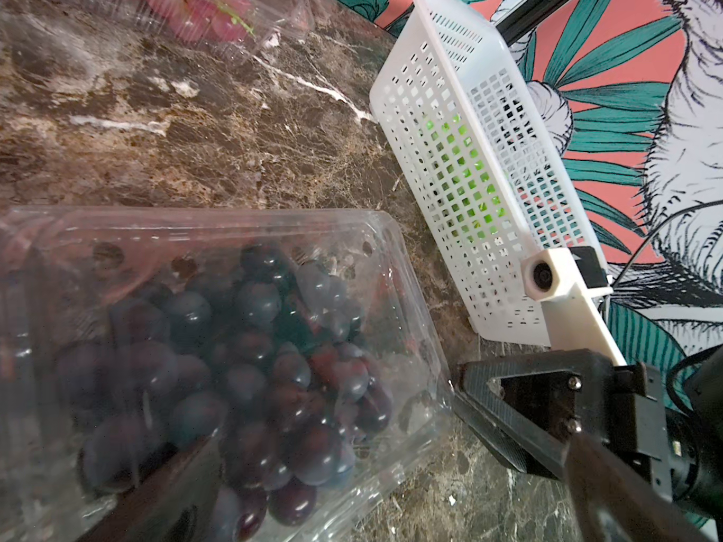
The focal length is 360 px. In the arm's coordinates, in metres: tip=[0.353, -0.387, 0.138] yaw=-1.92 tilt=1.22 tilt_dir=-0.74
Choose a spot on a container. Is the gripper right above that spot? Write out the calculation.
Container: at (43, 314)
Going straight down, the gripper lands at: (201, 473)
Offset right in the image ≈ -0.078 m
Offset up in the image ≈ 0.047 m
Image right, in the arm's axes = (cos(yaw), sin(yaw)) = (cos(-1.92), sin(-1.92)) = (-0.342, -0.940)
Image up, in the arm's axes = (-sin(yaw), cos(yaw)) = (0.940, -0.342)
Move = offset right × image right + offset up × image up = -0.078 × (-0.342, -0.940) + 0.047 × (0.940, -0.342) = (0.071, 0.057) m
Target = tip + move = (0.353, -0.387) + (0.071, 0.057) = (0.424, -0.330) m
Distance to move = √(0.071² + 0.057²) = 0.091 m
Lined up (within 0.02 m)? 0.091 ≥ 0.02, so no
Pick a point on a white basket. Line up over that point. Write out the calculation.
White basket: at (452, 105)
Going straight down, the gripper lands at: (201, 473)
Offset right in the image ≈ 0.093 m
Offset up in the image ≈ 0.249 m
Image right, in the arm's axes = (cos(yaw), sin(yaw)) = (cos(-1.92), sin(-1.92)) = (-0.342, -0.940)
Image up, in the arm's axes = (-sin(yaw), cos(yaw)) = (0.940, -0.342)
Move = offset right × image right + offset up × image up = 0.093 × (-0.342, -0.940) + 0.249 × (0.940, -0.342) = (0.202, -0.173) m
Target = tip + move = (0.353, -0.387) + (0.202, -0.173) = (0.555, -0.560) m
Distance to move = √(0.202² + (-0.173)²) = 0.266 m
Lined up already (within 0.02 m)? 0.266 ≥ 0.02, so no
